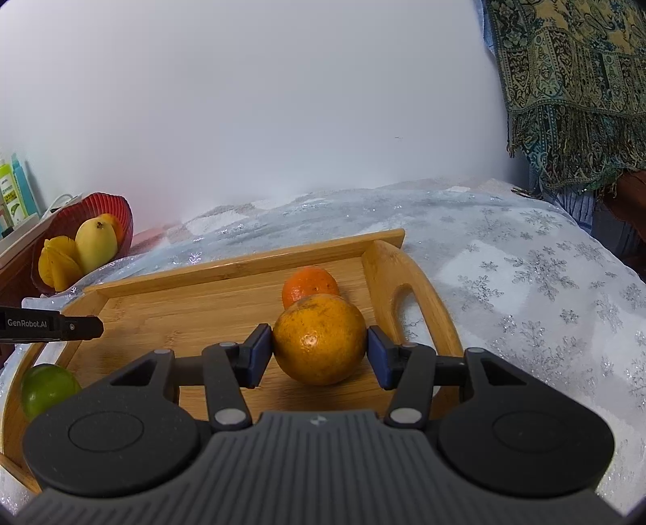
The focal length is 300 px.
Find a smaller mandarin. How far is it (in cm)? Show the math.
Pixel: (310, 285)
Endpoints: (281, 291), (333, 278)
Size in pixels = sqrt((333 - 281)^2 + (291 - 278)^2) = 54 px
Actual size ≈ 3.7 cm
Depth = focal length * actual size / size in pixels = 300 * 3.7 / 54 = 20.6 cm
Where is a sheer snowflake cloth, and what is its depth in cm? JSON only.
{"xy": [525, 263], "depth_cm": 23.5}
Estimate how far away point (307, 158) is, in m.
0.532
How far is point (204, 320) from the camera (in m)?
0.235
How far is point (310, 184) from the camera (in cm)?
55.7
